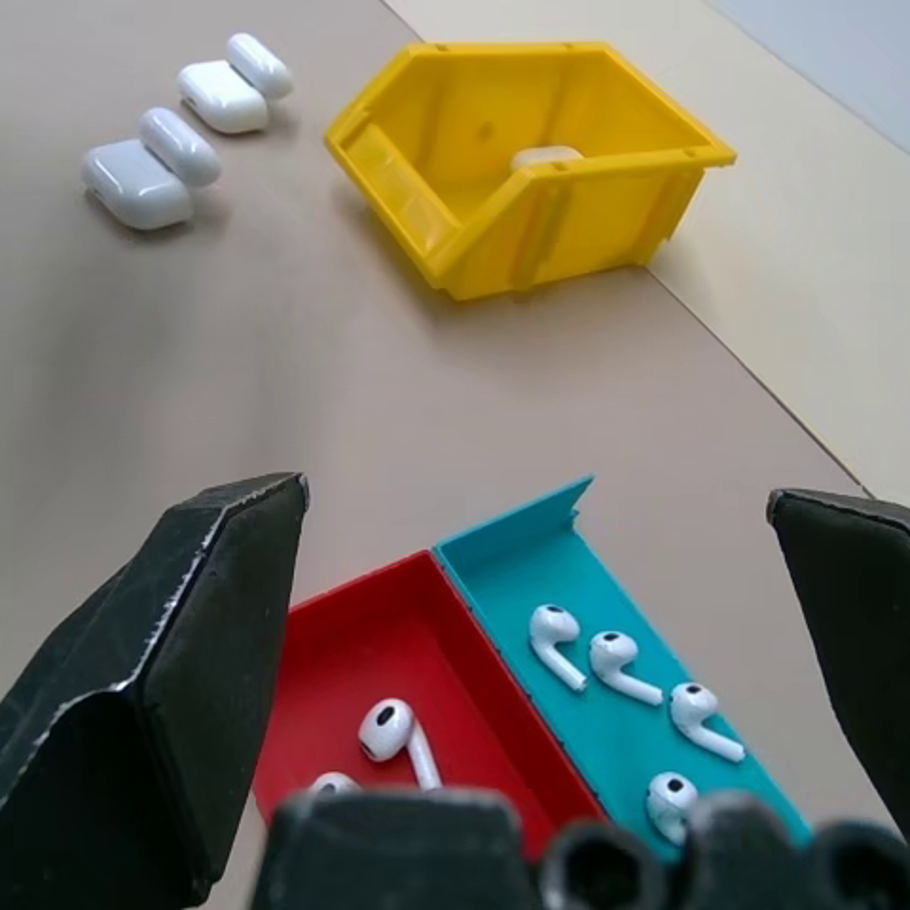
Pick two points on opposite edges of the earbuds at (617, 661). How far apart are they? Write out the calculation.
Real size ~ 2.5 cm
Endpoints: (602, 633), (638, 700)
Size in the image = sqrt((638 - 602)**2 + (700 - 633)**2) = 76 px
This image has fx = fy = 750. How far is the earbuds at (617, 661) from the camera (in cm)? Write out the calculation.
Depth = focal length * real size / size in the image = 750 * 2.5 / 76 = 24.7 cm
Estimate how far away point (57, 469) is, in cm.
25.7
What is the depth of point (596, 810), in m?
0.202
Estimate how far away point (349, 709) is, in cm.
22.7
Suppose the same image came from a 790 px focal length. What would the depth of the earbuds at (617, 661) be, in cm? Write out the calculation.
Depth = focal length * real size / size in the image = 790 * 2.5 / 76 = 26.0 cm
